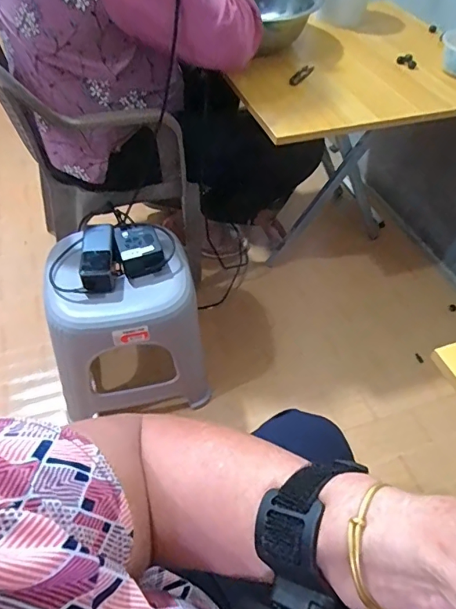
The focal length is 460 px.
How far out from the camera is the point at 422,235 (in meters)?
1.240

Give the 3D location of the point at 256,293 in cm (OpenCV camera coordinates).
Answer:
(7.3, -2.7, 116.8)

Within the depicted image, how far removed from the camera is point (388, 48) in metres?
0.963

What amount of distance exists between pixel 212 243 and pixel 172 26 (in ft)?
1.784

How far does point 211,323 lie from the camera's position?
108.5 cm

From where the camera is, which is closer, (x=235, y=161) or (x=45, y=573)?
(x=45, y=573)

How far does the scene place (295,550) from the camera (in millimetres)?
202

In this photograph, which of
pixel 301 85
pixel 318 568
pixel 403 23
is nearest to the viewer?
pixel 318 568

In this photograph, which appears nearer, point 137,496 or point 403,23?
point 137,496

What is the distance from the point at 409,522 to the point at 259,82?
914 mm

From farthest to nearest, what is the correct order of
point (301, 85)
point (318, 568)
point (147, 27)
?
1. point (301, 85)
2. point (147, 27)
3. point (318, 568)

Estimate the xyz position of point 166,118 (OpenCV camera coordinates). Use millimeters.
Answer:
(-107, -325, 805)

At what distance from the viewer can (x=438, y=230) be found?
1190mm

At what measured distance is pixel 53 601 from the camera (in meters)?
0.162

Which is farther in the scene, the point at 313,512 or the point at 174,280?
the point at 174,280

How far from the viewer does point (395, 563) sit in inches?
7.01

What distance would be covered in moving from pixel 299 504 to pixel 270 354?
0.830 m

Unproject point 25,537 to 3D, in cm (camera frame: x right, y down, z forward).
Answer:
(-6.9, 7.9, 15.5)

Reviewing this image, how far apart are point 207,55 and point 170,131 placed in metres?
0.141

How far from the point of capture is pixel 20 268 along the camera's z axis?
121.0cm

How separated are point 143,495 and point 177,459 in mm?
26

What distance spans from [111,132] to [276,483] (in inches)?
29.40

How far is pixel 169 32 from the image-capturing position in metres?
0.726
